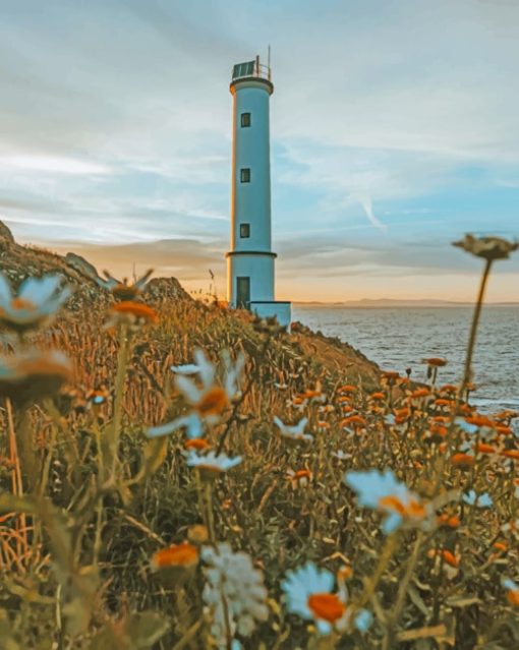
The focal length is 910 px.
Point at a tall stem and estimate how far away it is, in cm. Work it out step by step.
Location: (119, 395)
Edges: (112, 474), (125, 326)
Apparent size = sqrt((125 - 112)^2 + (474 - 326)^2) = 149 px
Actual size: about 12.0 cm
Depth = focal length * actual size / apparent size = 910 * 12.0 / 149 = 73.3 cm
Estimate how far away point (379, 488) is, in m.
0.682
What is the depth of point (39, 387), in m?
0.504
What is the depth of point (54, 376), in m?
0.498
